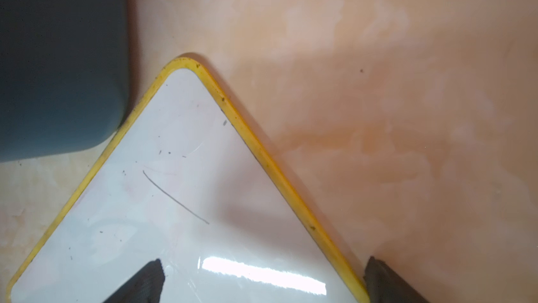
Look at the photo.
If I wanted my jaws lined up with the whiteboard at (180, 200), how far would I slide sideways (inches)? Roughly 2.0 inches to the left.
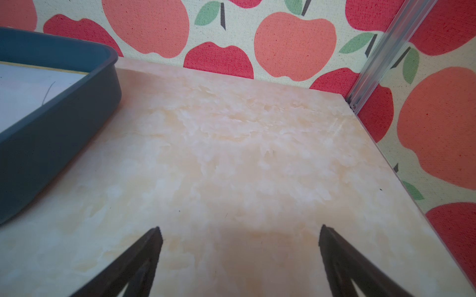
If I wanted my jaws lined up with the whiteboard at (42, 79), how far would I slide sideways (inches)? Roughly 11.1 inches to the left.
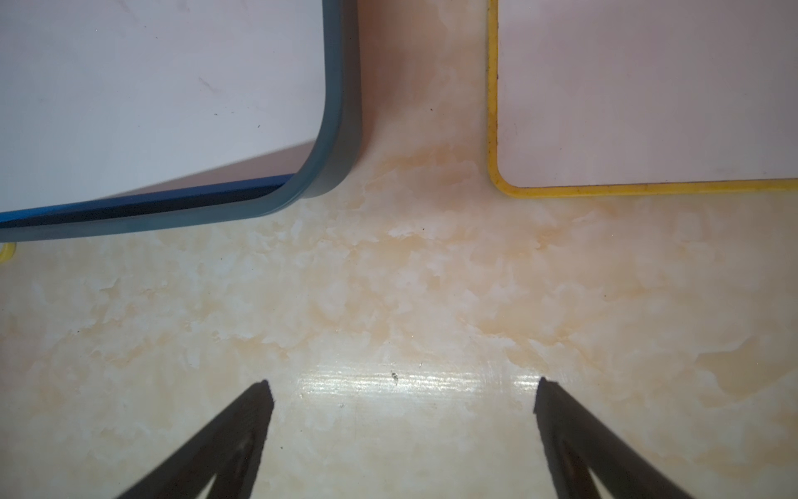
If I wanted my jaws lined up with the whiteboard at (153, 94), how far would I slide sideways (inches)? Roughly 7.4 inches to the left.
